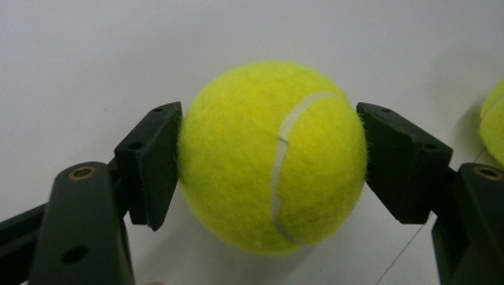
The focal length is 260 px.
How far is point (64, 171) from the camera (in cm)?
7.1
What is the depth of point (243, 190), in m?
0.06
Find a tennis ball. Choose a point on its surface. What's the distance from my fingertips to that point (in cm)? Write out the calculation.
Where the fingertips would meet: pixel (263, 131), depth ≈ 10.8 cm
Tennis ball: pixel (271, 140), depth ≈ 5.9 cm
Forward = object depth − fingertip depth = 5.9 − 10.8 = -4.9 cm
Right of the fingertips ≈ 0.0 cm
Down from the fingertips ≈ 0.4 cm
Straight-line distance = √(forward² + right² + down²) = √((-4.9)² + 0.0² + 0.4²) = 4.9 cm
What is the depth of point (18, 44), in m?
0.14
